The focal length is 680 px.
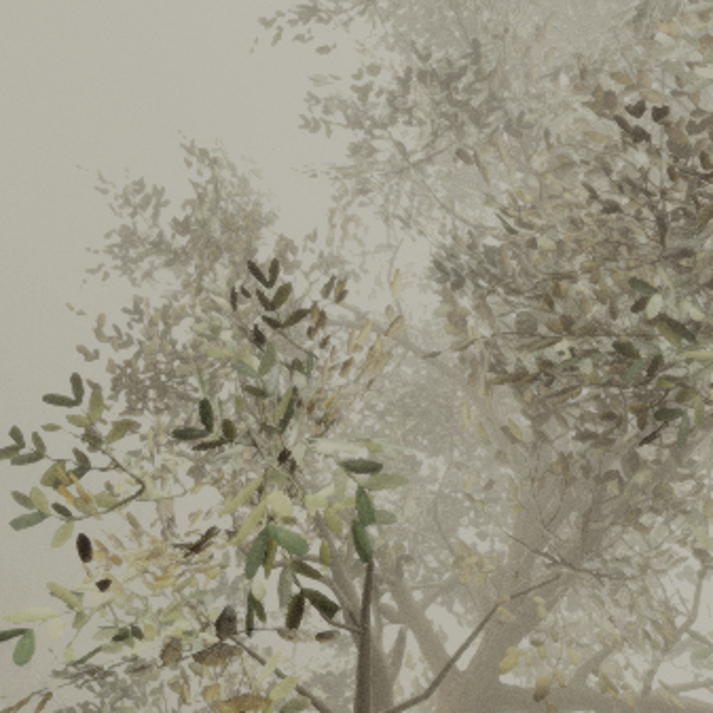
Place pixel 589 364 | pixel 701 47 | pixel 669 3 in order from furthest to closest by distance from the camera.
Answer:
pixel 669 3
pixel 701 47
pixel 589 364

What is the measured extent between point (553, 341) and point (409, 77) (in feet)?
12.4

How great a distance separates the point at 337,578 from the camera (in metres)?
6.67

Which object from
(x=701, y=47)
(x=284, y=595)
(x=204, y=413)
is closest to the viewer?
(x=284, y=595)

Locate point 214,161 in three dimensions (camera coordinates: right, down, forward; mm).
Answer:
(-1923, -2678, 8743)

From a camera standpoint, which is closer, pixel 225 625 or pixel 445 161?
pixel 225 625

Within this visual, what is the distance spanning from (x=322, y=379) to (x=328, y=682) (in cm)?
911

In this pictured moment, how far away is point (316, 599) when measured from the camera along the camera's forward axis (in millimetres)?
2750

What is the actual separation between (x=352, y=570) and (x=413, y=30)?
8177mm

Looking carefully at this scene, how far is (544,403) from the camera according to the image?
5.58 metres

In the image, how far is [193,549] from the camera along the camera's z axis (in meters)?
2.89

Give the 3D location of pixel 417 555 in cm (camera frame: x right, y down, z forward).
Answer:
(94, 300, 1153)

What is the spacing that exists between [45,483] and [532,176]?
5.63 meters

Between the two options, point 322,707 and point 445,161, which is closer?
point 322,707

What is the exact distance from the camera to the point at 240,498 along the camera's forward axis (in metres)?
2.52

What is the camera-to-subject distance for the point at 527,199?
14.3 ft

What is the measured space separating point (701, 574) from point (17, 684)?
101 ft

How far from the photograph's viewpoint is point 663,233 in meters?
3.62

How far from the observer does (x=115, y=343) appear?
695 centimetres

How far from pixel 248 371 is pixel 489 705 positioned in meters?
5.37

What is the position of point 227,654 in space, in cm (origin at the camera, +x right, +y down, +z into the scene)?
(-51, 112, 286)

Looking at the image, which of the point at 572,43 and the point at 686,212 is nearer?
the point at 686,212
